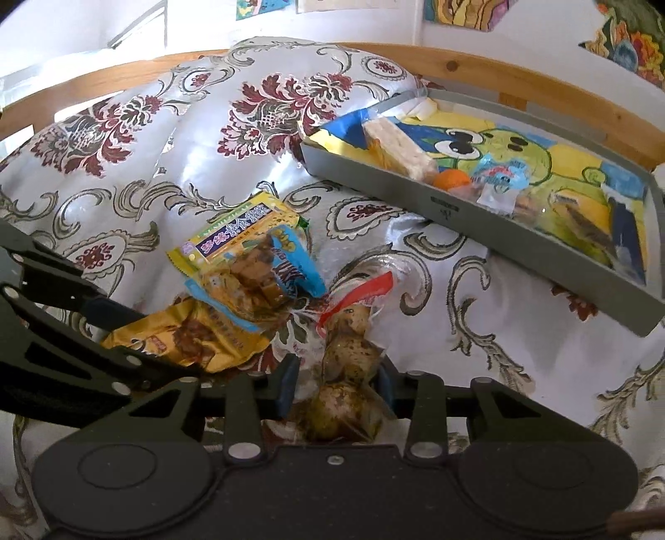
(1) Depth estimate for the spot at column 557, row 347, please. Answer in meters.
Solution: 0.165m
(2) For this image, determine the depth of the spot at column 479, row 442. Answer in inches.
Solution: 2.2in
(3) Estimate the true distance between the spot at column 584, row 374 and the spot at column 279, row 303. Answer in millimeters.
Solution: 217mm
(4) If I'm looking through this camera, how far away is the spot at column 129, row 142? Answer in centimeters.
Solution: 29.7cm
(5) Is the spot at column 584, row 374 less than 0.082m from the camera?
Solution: no
